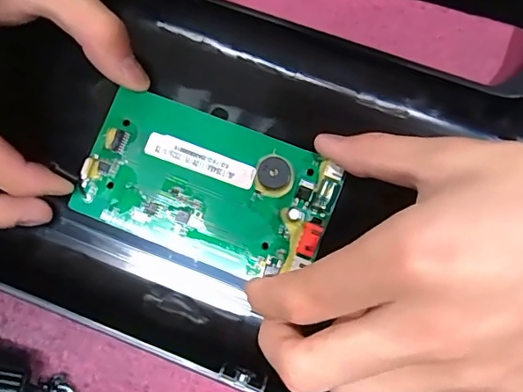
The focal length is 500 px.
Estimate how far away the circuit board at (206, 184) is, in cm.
21.1
